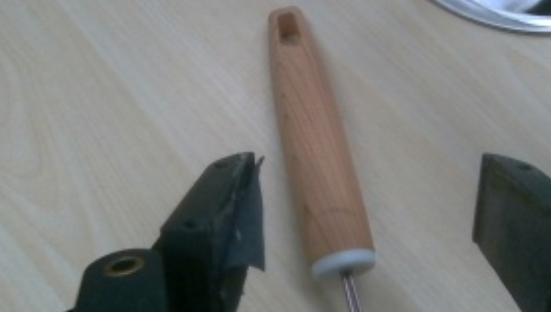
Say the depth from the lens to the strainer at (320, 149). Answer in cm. The camera is 14.6 cm from the strainer at (320, 149).
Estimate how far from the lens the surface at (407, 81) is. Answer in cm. About 18.2 cm from the camera.
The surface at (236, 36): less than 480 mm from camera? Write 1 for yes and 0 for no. 1
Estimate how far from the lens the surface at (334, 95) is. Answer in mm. I'd estimate 182 mm.
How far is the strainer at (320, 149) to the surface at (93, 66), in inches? 4.5 in or so.
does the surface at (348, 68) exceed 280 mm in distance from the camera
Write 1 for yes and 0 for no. 0
